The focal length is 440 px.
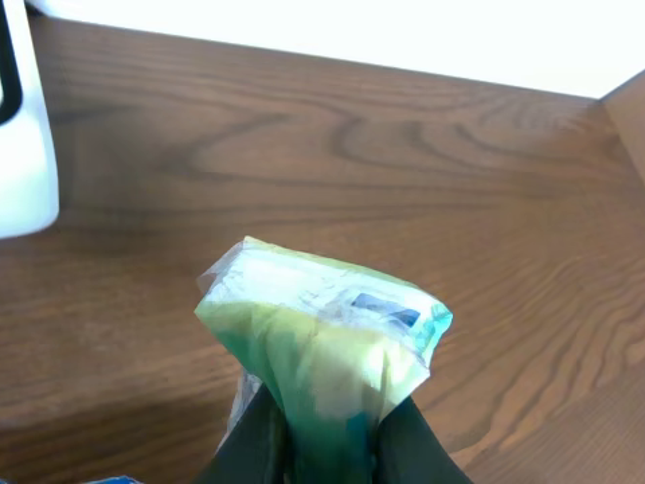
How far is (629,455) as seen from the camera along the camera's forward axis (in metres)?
0.383

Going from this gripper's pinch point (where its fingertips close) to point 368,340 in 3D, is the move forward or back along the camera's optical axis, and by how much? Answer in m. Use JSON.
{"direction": "back", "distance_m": 0.024}

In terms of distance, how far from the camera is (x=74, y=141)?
24.5cm

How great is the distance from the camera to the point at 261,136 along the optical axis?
1.026ft

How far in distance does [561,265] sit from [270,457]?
450 millimetres

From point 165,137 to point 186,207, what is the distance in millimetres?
49

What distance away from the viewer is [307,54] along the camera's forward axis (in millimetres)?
368

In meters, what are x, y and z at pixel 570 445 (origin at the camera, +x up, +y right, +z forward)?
(-0.165, 0.201, 0.351)

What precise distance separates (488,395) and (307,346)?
0.300 metres

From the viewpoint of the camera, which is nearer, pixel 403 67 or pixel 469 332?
pixel 469 332

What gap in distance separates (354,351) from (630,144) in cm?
78.0

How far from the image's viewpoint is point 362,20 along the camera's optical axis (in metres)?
0.349

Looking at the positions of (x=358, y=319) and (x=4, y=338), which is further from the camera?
(x=4, y=338)

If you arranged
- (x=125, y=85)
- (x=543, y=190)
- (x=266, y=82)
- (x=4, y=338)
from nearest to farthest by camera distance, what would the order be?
(x=4, y=338)
(x=125, y=85)
(x=266, y=82)
(x=543, y=190)

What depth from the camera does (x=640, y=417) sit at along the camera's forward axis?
0.412 meters

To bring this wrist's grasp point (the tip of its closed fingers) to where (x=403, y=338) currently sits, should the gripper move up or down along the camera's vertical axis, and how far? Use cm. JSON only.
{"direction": "up", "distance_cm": 1.7}

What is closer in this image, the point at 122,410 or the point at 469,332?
the point at 122,410

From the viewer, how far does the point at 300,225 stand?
0.301m

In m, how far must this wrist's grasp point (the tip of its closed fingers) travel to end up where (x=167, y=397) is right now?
0.154

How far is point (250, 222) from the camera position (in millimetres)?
282

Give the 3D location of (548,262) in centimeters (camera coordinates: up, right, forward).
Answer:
(-2.1, 22.4, 43.1)

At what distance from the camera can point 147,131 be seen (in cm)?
27.0

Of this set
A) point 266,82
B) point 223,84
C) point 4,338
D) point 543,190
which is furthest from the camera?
point 543,190

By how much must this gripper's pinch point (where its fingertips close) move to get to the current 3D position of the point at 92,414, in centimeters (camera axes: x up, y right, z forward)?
(-4.7, -10.7, 10.7)

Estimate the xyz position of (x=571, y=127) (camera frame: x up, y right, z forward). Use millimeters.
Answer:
(153, 331, 577)

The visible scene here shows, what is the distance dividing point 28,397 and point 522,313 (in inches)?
14.17

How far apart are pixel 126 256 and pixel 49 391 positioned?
0.075 meters
